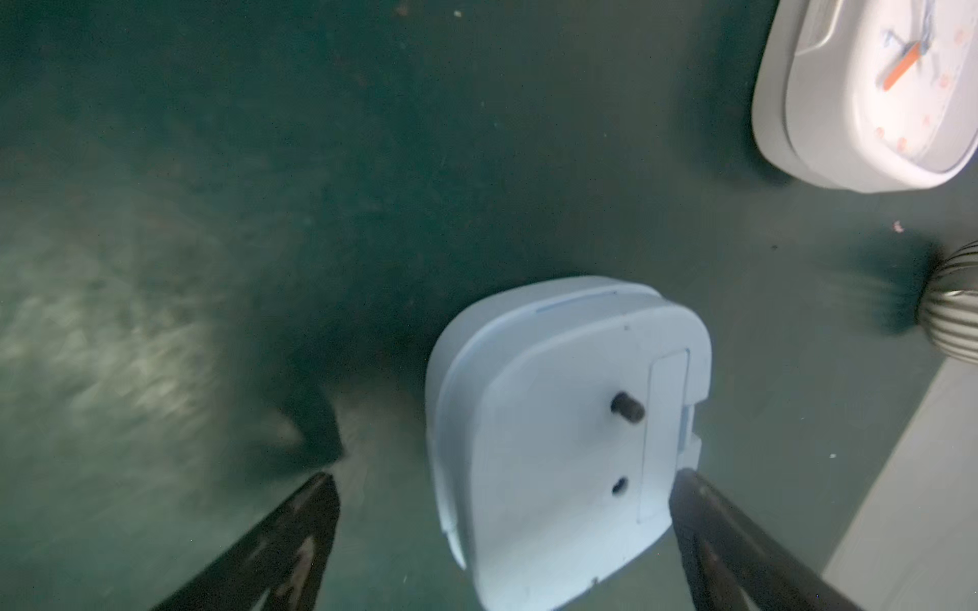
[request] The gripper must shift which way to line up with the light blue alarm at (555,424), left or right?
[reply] Right
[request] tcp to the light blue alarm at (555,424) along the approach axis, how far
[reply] About 0.5cm
